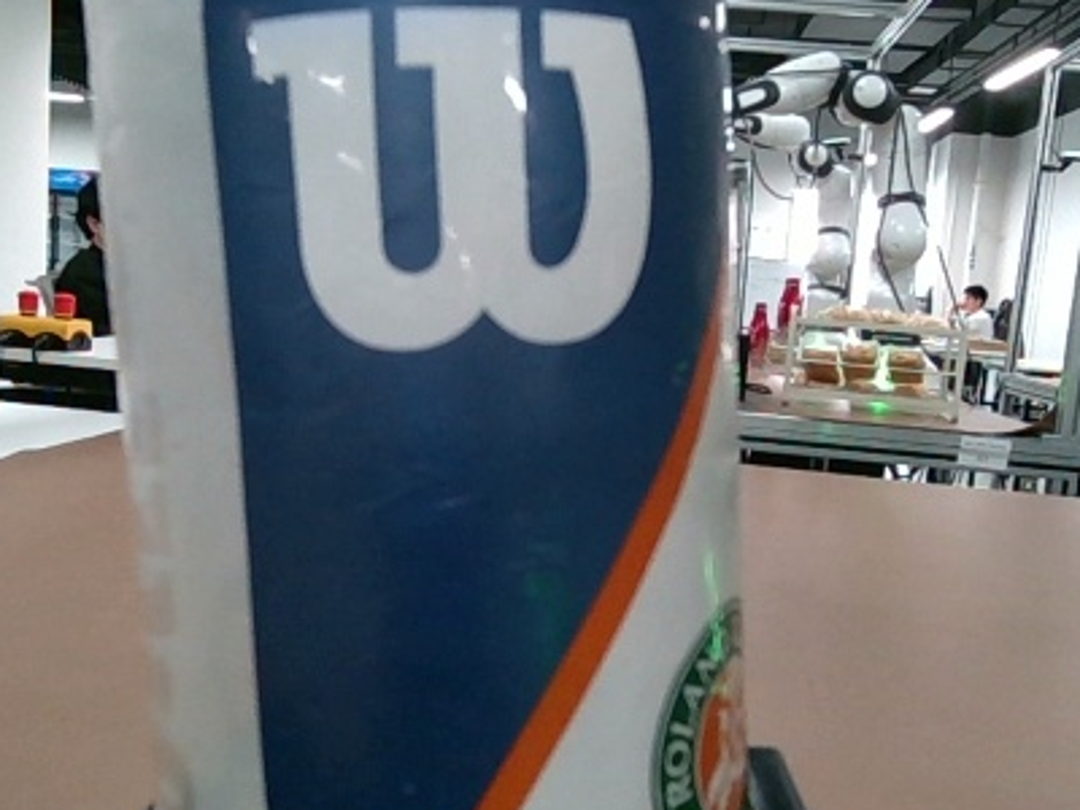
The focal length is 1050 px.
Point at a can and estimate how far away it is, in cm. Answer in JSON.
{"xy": [406, 25], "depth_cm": 8.2}
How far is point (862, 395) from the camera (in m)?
1.941
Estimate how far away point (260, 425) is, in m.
0.087
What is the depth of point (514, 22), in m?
0.083
